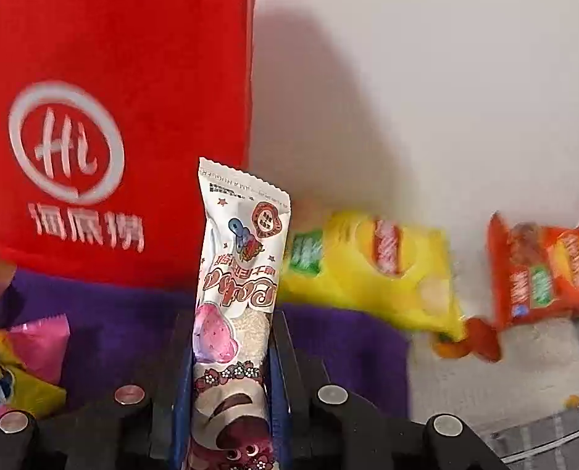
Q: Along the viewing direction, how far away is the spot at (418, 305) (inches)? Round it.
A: Depth: 12 in.
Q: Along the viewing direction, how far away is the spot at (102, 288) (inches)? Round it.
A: Depth: 10 in.
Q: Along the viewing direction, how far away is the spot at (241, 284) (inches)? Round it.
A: Depth: 4 in.
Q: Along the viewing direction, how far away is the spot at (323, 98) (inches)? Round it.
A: Depth: 12 in.
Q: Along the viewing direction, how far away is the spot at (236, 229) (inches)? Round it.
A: Depth: 5 in.
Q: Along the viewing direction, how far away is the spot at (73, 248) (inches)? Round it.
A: Depth: 10 in.
